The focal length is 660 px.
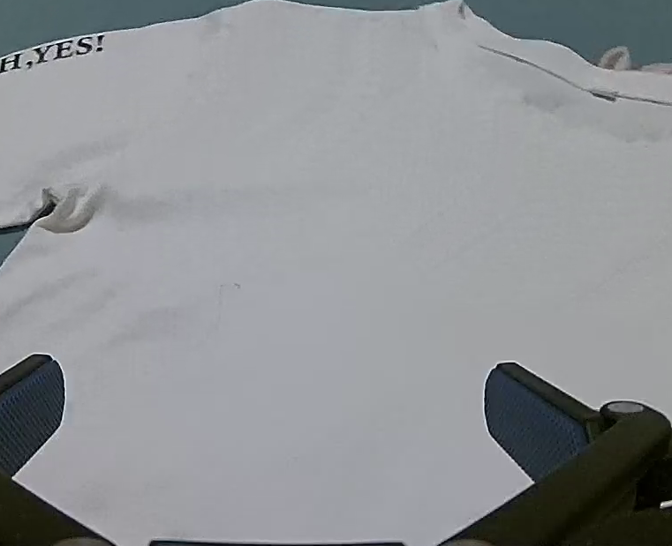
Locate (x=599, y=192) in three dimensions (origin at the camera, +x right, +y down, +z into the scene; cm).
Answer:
(12.7, -3.6, 29.8)

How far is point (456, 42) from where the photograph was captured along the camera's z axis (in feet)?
1.177

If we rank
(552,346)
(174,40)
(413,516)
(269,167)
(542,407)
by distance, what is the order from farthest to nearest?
1. (174,40)
2. (269,167)
3. (552,346)
4. (413,516)
5. (542,407)

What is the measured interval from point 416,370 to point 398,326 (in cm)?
2.0

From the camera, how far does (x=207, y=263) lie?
0.945ft

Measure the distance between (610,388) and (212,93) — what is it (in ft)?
0.818

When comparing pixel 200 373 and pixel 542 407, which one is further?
pixel 200 373

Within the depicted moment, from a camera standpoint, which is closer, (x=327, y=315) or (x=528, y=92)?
(x=327, y=315)

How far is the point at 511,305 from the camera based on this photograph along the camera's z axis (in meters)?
0.269

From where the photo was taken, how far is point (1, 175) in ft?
1.047

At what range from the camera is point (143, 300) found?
279mm

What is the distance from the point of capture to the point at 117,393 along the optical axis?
25.5 cm

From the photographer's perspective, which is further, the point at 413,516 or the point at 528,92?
the point at 528,92

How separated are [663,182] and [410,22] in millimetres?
175

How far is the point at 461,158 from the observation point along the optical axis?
31.3 cm

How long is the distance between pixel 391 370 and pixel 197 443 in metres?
0.080

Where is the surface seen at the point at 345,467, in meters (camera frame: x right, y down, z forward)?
(0.004, 0.072, 0.237)

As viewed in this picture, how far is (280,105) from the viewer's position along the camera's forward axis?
1.106ft

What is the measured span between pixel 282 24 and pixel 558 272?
21.7 cm

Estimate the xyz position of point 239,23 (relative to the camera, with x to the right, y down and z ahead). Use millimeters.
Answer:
(-57, -150, 373)

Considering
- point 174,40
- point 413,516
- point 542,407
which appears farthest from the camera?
point 174,40

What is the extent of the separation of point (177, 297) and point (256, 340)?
42mm

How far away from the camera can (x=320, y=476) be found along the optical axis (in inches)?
9.27
